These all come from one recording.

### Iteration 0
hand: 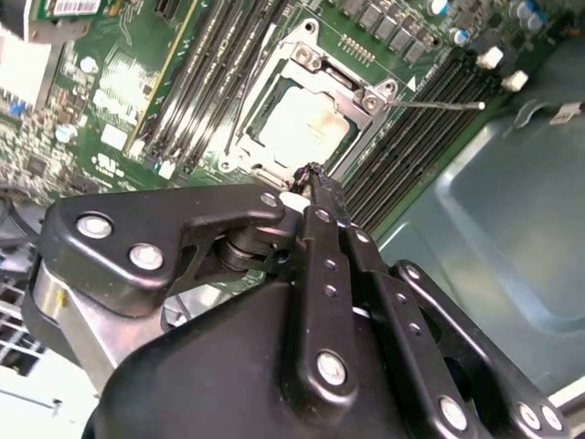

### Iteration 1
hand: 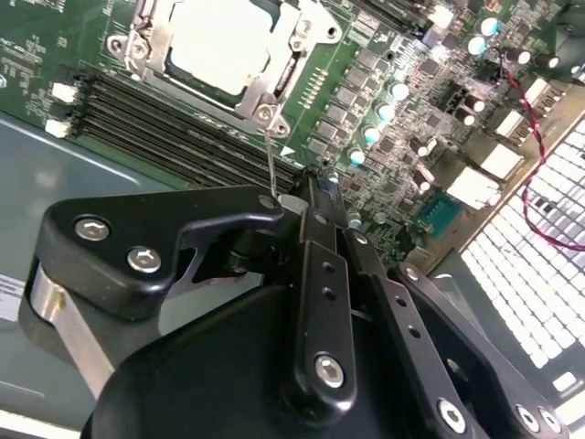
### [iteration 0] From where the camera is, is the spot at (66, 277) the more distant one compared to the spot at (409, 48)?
no

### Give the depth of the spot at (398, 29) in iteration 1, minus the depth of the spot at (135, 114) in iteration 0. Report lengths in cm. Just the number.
-3.8

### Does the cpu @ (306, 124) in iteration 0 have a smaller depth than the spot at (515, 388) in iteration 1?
no

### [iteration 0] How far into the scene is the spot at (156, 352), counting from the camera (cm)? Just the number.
6.0

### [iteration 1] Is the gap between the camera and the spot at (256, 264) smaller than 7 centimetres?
no

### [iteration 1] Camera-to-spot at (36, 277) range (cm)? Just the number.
7.6

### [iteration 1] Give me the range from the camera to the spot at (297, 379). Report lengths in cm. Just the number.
6.2

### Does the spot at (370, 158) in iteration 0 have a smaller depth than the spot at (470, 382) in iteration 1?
no

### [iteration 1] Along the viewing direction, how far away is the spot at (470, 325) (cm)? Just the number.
10.5

